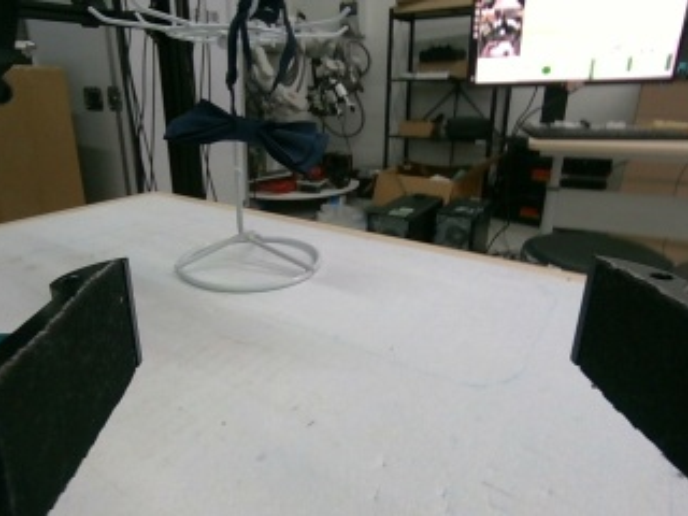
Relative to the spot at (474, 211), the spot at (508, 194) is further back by 0.94 meters.
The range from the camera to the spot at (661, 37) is 1.47 meters.
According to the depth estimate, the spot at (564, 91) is 1.67 meters from the camera.
